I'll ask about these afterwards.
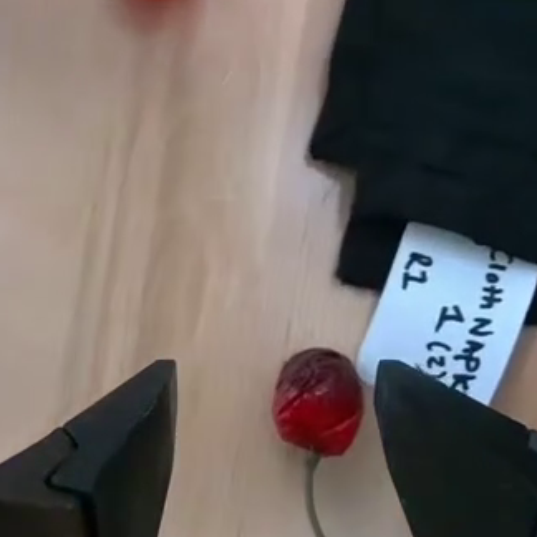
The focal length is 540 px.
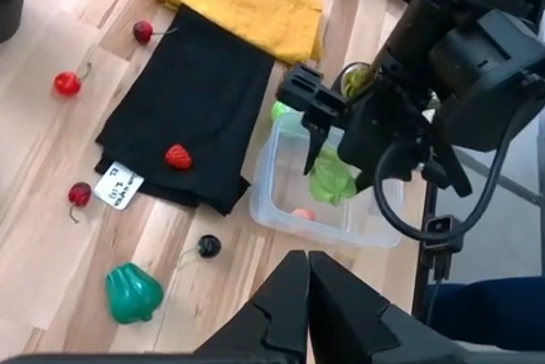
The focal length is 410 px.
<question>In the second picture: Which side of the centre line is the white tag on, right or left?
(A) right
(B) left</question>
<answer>(B) left</answer>
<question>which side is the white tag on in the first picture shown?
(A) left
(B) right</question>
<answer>(B) right</answer>
